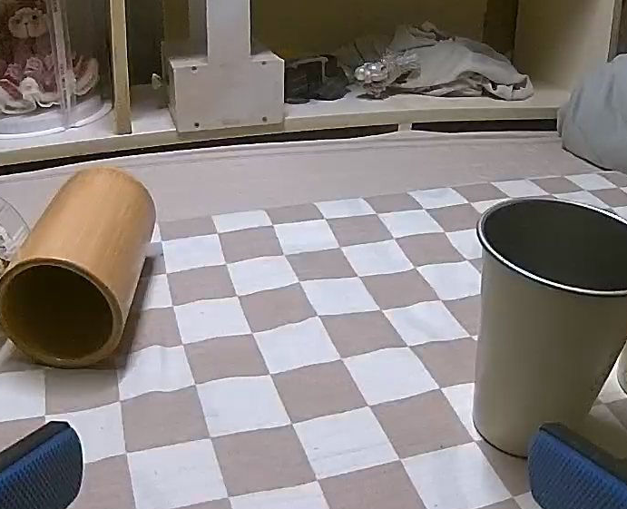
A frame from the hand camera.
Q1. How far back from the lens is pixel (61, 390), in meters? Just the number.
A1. 0.333

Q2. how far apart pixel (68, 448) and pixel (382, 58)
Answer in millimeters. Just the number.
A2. 843

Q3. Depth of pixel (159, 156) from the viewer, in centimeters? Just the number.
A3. 73.8

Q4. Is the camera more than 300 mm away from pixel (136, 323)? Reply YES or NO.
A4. YES.

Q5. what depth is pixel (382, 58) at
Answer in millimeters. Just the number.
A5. 899

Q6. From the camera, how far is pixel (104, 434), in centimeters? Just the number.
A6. 30.8

